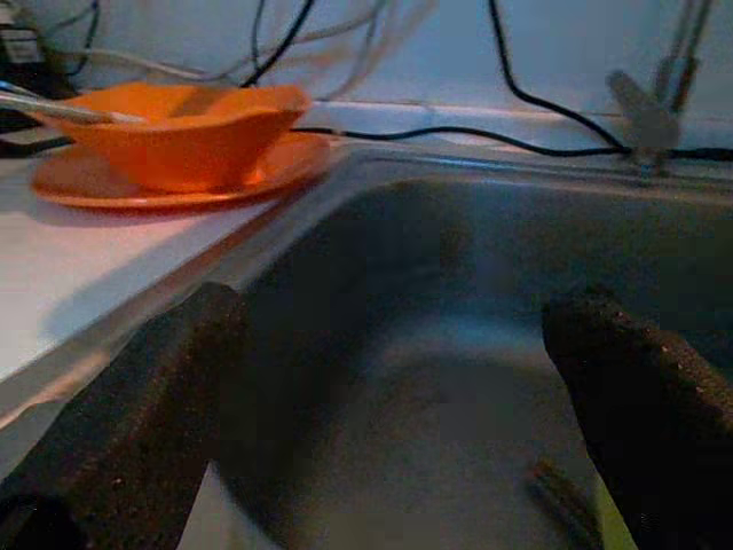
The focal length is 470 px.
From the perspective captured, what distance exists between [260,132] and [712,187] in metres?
0.351

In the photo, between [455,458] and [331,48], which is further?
[331,48]

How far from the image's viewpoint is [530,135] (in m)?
0.446

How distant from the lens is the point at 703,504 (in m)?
0.062

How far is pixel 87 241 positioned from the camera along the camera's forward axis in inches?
10.46

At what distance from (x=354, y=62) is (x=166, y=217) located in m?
0.279

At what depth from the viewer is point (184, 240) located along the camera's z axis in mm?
269

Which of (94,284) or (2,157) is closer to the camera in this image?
(94,284)

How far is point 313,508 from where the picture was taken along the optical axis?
0.999ft

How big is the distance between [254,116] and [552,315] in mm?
231

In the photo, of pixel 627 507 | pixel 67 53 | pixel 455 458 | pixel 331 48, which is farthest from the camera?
pixel 67 53

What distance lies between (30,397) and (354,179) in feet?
0.909

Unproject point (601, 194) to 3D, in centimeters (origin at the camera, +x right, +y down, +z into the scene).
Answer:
(19.3, -6.1, 37.6)

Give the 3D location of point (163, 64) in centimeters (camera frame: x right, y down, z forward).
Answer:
(-23.8, -23.9, 53.7)

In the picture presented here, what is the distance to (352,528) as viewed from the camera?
0.976 ft

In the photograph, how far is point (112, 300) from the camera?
207 millimetres

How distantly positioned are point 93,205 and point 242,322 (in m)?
0.252

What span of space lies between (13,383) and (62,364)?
0.015 meters

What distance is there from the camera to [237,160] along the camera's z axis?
1.025ft

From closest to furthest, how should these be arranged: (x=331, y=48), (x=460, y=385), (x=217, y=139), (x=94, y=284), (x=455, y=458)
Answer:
(x=94, y=284), (x=217, y=139), (x=455, y=458), (x=460, y=385), (x=331, y=48)

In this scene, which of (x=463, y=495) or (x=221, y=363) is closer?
(x=221, y=363)

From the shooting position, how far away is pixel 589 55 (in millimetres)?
405

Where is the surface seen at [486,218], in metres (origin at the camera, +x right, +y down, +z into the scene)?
(0.105, -0.044, 0.405)
